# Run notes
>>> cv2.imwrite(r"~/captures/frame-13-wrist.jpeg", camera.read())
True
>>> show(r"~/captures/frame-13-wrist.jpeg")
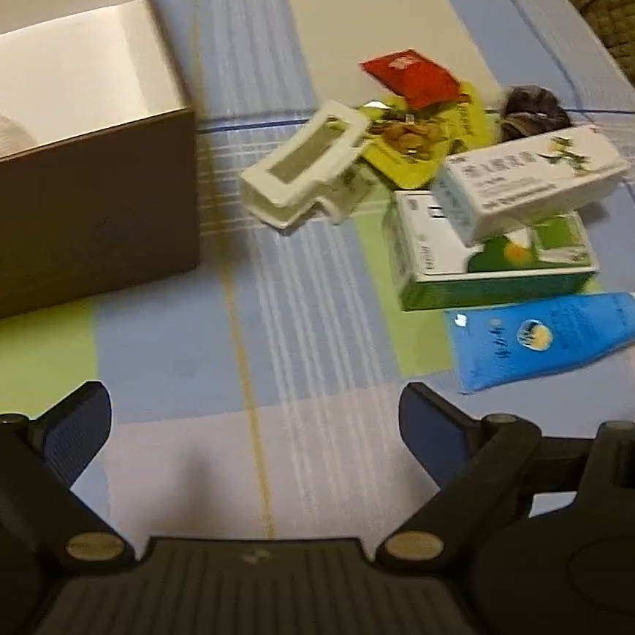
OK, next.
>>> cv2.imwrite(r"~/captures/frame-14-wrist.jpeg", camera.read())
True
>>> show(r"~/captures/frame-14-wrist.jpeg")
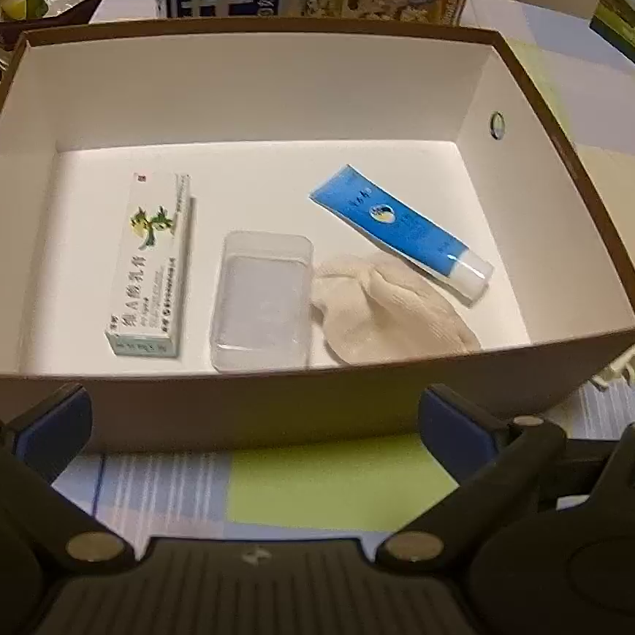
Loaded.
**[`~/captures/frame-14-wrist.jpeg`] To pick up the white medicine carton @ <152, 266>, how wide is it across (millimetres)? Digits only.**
42

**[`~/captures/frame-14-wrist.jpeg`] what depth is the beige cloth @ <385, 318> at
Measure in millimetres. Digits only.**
294

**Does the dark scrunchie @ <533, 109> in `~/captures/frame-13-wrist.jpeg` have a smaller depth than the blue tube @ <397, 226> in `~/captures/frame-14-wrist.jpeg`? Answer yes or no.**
yes

